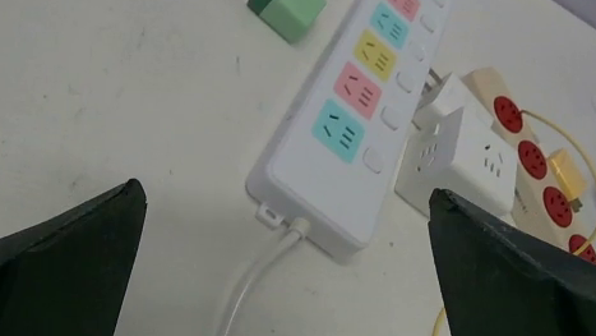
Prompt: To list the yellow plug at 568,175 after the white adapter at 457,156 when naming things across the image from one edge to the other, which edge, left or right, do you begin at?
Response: Left.

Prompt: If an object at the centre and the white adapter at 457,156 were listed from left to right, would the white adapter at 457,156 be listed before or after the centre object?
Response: After.

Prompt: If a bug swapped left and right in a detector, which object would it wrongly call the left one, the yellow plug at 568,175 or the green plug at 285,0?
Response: The yellow plug.

